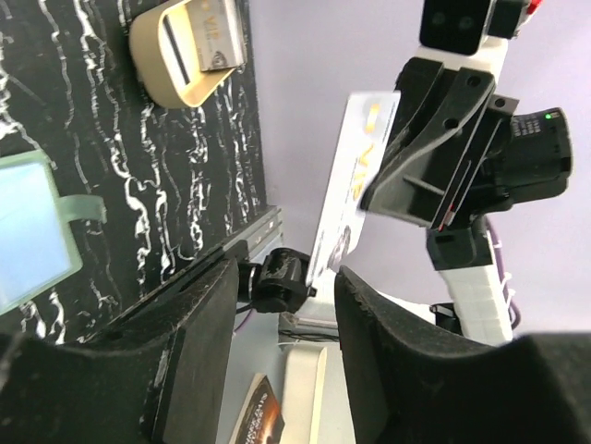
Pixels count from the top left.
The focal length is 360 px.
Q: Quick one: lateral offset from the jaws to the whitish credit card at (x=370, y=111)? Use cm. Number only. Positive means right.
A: 3.4
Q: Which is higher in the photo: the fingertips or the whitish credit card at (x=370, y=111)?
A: the whitish credit card at (x=370, y=111)
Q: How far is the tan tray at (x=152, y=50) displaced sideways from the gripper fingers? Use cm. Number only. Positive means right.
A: -13.7
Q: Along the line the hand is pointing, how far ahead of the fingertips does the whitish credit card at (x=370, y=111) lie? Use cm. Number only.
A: 4.6
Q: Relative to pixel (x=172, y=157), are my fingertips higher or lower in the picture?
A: lower
